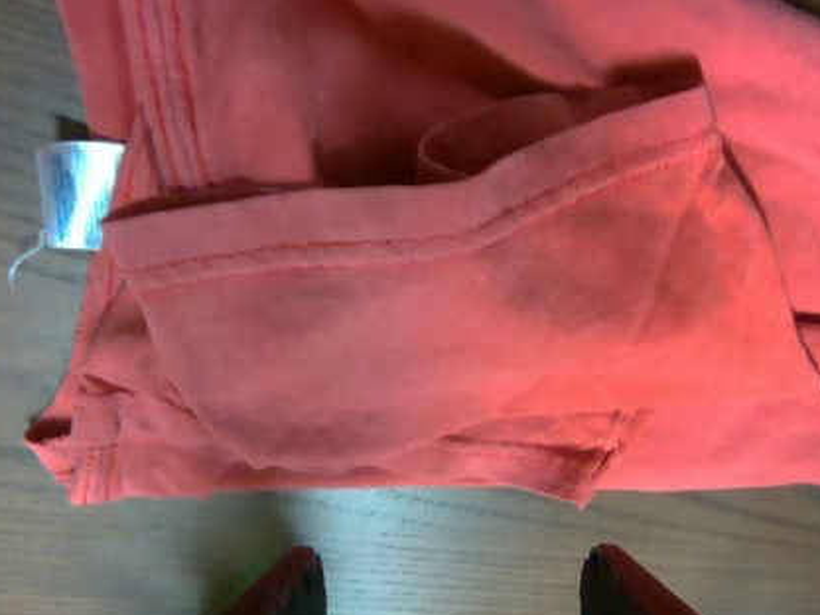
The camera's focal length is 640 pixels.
Which is more near to the fingers, the orange cloth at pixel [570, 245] or the small white label? the orange cloth
